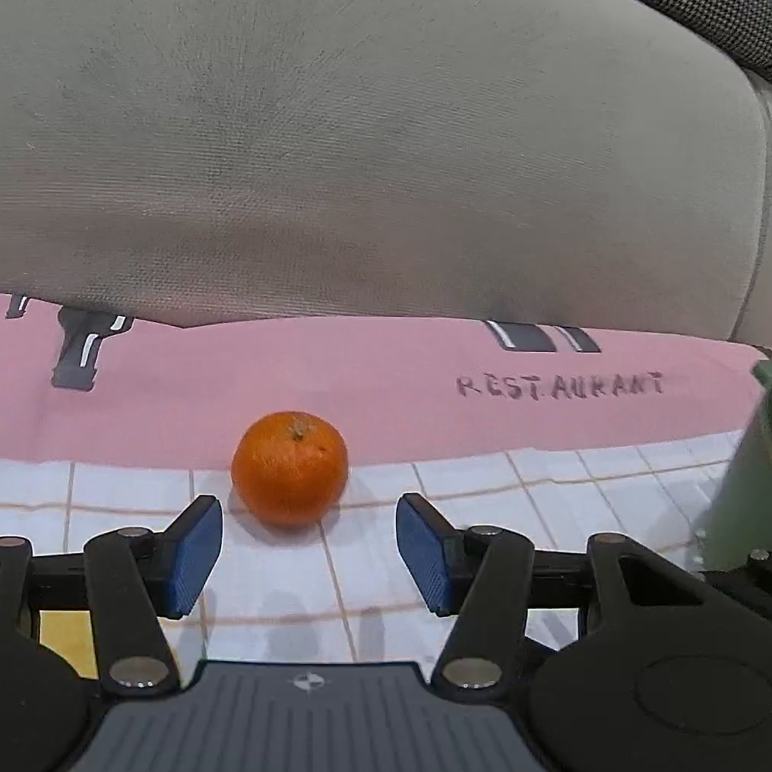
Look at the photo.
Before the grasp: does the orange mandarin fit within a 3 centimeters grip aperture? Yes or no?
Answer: no
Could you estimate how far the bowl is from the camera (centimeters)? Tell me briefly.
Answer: About 16.4 centimeters.
